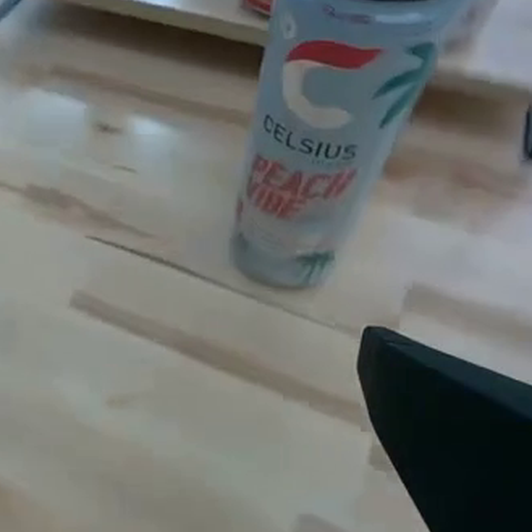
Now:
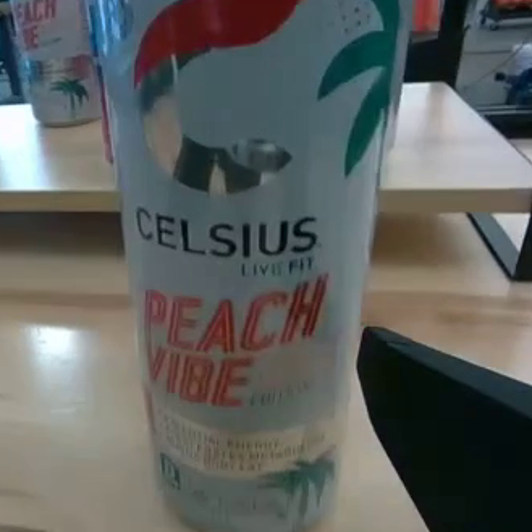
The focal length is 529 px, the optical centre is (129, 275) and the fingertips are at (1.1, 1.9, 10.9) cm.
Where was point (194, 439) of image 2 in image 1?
[262, 231]
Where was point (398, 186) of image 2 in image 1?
[473, 75]
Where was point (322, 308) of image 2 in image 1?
[348, 186]
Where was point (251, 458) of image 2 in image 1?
[289, 246]
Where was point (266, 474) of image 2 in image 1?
[295, 255]
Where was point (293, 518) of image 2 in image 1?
[303, 277]
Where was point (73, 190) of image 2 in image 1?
[195, 12]
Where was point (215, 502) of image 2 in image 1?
[264, 263]
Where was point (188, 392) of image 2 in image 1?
[266, 207]
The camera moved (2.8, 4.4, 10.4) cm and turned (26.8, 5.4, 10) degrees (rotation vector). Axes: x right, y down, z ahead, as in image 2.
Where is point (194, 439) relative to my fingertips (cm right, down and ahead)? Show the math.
In image 1: (262, 231)
Lens distortion: small
With the camera's turn undone = (262, 231) rotated by (-26.8, -5.4, -10) degrees = (229, 466)
Disparity in x = 229 - 194 = 35 px
Pixels from centre = 229 - 129 = 100 px
Depth = (focal length · move right - pixels from centre · move ahead) / disparity = (529 · 2.8 - 100 · 10.4) / 35 = (1481.2 - 1040) / 35 = 441.2 / 35 = 12.6 cm
Right of the camera = (x - centre x) · depth / focal length = (194 - 129) · 12.6 / 529 = 1.5 cm
Down from the camera = (y - centre y) · depth / focal length = (439 - 275) · 12.6 / 529 = 3.9 cm
Offset = (right, down, depth) - fingertips = (1.5, 3.9, 12.6) - (1.1, 1.9, 10.9) = (0.4, 2.0, 1.7) cm
Between the fingers? no
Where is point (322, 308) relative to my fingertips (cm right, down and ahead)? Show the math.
In image 1: (348, 186)
Lens distortion: small
With the camera's turn undone = (348, 186) rotated by (-26.8, -5.4, -10) degrees = (298, 404)
Disparity in y = 404 - 308 = 96 px
Pixels from centre = 404 - 275 = 129 px
Depth = (focal length · move down - pixels from centre · move ahead) / disparity = (529 · 4.4 - 129 · 10.4) / 96 = (2327.6 - 1341.6) / 96 = 986 / 96 = 10.3 cm
Right of the camera = (x - centre x) · depth / focal length = (322 - 129) · 10.3 / 529 = 3.8 cm
Down from the camera = (y - centre y) · depth / focal length = (308 - 275) · 10.3 / 529 = 0.6 cm
Offset = (right, down, depth) - fingertips = (3.8, 0.6, 10.3) - (1.1, 1.9, 10.9) = (2.7, -1.3, -0.6) cm
Between the fingers? maybe
